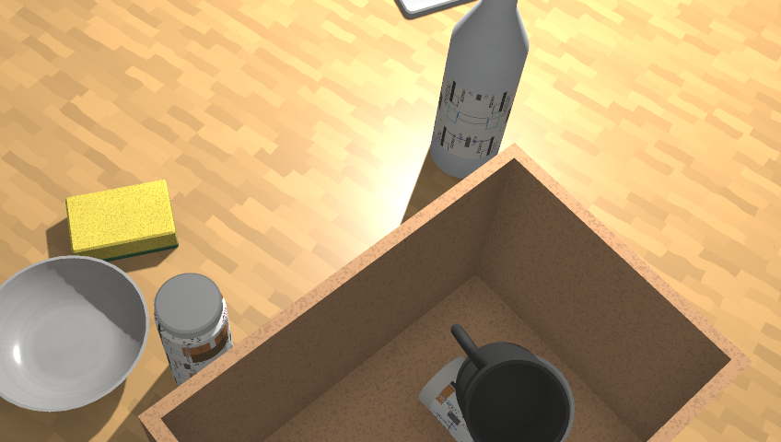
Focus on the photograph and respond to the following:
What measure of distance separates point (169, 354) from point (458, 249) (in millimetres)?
278

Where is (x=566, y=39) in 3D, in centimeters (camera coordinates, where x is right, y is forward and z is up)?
(21.7, 117.9, 22.3)

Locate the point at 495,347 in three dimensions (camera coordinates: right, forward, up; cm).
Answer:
(9.0, 81.7, -10.8)

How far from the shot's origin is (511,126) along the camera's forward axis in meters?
1.10

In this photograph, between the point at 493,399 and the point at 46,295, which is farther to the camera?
the point at 46,295

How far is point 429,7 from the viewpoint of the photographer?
3.852 feet

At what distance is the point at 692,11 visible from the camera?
121.8 centimetres

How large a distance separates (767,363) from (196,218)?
1.996 feet

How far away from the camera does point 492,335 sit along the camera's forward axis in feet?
3.17

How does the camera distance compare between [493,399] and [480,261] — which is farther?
[480,261]

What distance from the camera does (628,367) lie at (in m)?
0.86

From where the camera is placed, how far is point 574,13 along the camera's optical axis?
120.1 cm

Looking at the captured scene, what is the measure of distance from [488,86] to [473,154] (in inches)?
4.57

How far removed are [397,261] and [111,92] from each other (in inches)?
18.55

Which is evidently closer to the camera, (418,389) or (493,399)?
(493,399)

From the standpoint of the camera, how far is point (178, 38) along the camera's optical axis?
1.14m

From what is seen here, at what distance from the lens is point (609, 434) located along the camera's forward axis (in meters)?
0.92
